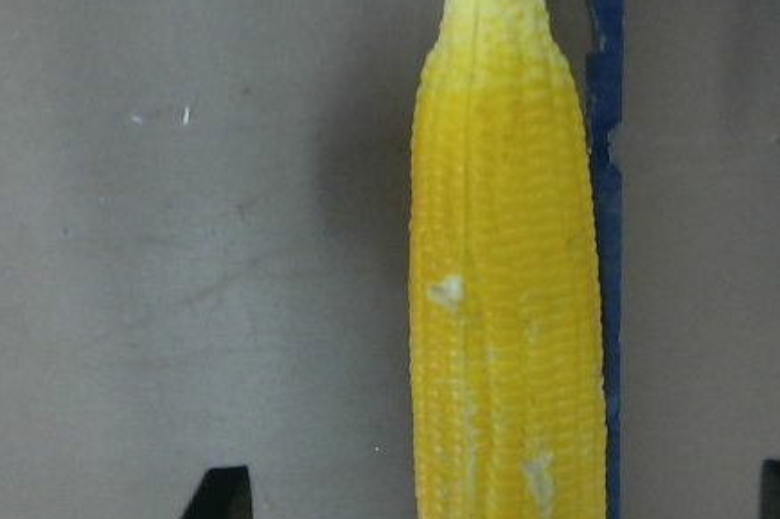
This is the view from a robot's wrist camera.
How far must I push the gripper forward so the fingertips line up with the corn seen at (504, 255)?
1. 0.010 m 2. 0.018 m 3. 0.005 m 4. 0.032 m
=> 4
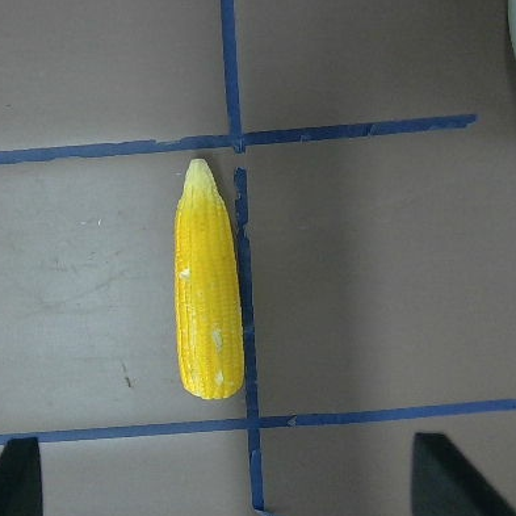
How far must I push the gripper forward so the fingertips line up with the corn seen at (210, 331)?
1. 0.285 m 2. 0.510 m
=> 1
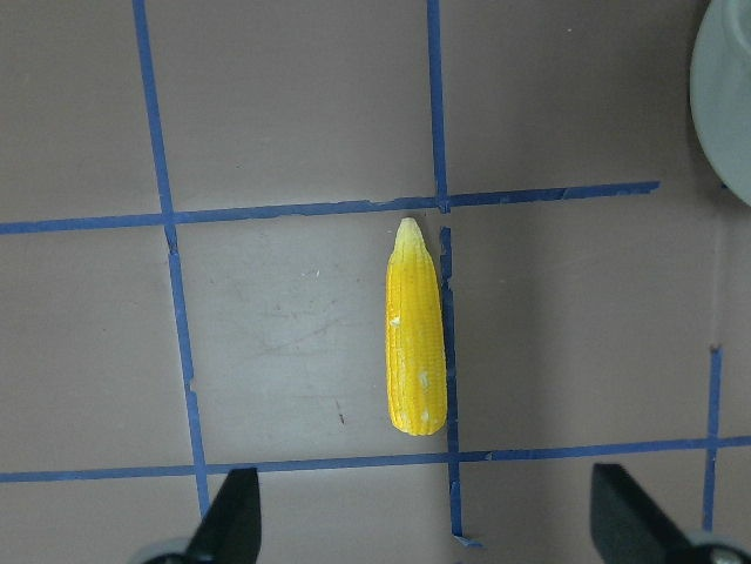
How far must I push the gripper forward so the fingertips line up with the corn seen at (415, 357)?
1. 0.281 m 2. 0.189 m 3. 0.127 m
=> 1
